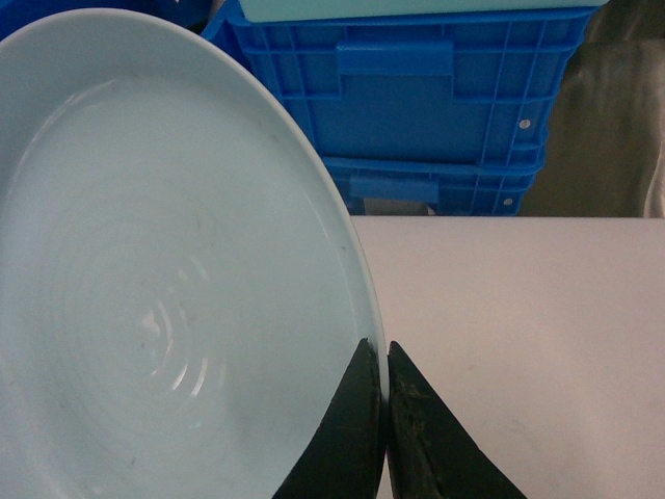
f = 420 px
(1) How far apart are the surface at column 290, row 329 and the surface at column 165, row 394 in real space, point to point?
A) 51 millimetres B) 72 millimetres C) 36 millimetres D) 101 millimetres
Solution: A
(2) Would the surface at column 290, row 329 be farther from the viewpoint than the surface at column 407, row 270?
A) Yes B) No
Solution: B
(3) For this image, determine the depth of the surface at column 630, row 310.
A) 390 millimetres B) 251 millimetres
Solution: A
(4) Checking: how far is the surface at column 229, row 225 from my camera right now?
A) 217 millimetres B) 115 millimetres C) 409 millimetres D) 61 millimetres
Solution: B
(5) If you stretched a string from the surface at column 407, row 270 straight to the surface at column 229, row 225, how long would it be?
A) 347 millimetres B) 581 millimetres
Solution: A
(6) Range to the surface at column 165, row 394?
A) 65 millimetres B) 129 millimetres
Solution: B
